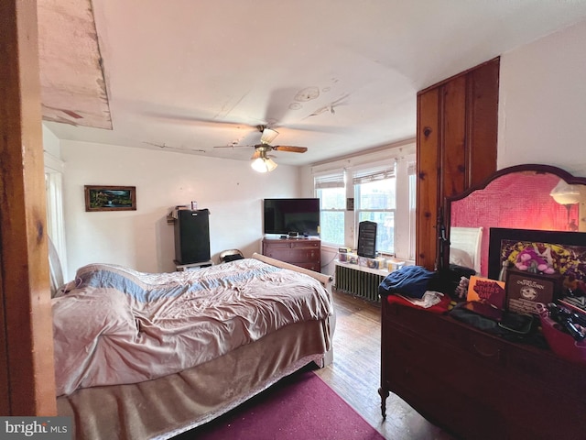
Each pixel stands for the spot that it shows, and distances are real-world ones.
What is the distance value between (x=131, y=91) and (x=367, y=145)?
293cm

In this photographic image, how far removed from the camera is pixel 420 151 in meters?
1.88

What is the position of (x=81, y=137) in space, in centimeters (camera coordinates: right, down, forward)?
(-263, -103, 299)

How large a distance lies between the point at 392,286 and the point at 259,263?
1.75 metres

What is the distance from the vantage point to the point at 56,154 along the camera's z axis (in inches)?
114

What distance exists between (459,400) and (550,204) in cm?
115

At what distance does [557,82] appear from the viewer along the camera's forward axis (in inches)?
49.3

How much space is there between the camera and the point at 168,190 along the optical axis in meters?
3.83

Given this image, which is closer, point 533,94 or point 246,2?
point 246,2

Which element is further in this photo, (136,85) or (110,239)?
(110,239)

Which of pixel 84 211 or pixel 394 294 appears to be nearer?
pixel 394 294

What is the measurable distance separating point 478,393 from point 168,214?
4024 mm

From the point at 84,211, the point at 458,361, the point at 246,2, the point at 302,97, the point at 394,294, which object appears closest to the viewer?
the point at 246,2

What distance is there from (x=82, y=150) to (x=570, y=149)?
469cm

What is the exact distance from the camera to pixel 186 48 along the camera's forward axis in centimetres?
136

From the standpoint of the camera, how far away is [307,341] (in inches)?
80.7

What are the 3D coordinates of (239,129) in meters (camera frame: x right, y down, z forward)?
(-0.61, -1.02, 2.71)

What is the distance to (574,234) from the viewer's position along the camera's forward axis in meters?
1.20

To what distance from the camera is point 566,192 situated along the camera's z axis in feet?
4.04

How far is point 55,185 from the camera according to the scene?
9.52 ft

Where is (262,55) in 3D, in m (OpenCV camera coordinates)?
(-0.18, -0.98, 1.43)

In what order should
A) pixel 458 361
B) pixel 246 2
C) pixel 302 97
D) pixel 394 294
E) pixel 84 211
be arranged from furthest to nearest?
pixel 84 211
pixel 302 97
pixel 394 294
pixel 458 361
pixel 246 2

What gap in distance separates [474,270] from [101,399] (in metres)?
2.25
